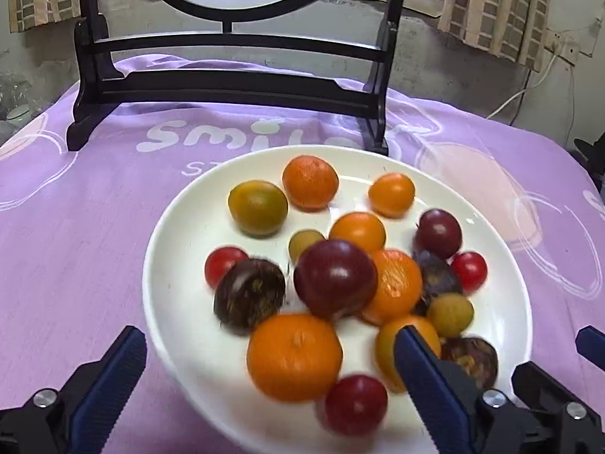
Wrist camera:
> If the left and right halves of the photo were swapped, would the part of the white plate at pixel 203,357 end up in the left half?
no
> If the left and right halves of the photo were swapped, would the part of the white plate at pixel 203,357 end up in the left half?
no
